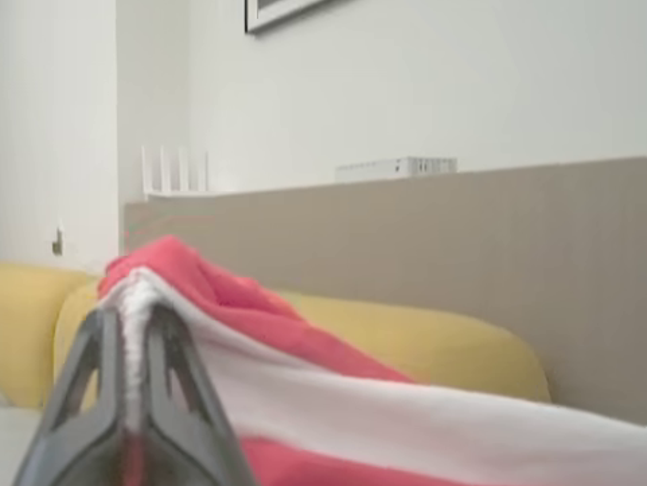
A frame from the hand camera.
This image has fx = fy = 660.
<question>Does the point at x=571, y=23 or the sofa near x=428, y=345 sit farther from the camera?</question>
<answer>the point at x=571, y=23</answer>
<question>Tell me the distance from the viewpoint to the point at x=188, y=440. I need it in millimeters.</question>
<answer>76 millimeters</answer>
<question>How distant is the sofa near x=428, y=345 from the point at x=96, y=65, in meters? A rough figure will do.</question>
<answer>1.64 meters</answer>
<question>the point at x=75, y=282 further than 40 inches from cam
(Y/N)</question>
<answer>Y</answer>
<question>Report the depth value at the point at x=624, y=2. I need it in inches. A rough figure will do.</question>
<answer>49 inches</answer>
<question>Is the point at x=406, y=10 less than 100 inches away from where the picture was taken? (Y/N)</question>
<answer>Y</answer>
